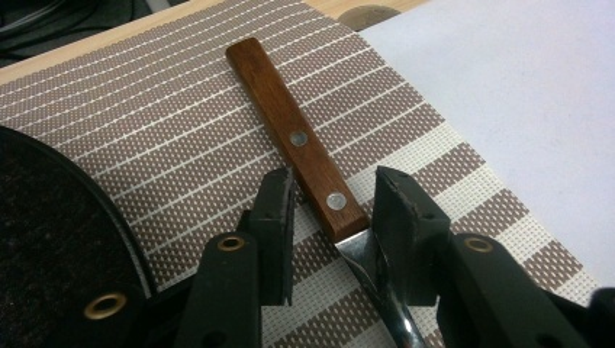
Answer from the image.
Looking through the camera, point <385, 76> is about 14.0 cm away.
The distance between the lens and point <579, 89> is 13.8 cm.
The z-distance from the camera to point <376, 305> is 9.5 cm.
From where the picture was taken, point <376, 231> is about 9.0 cm away.
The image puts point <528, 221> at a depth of 11.3 cm.
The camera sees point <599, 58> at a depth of 14.5 cm.
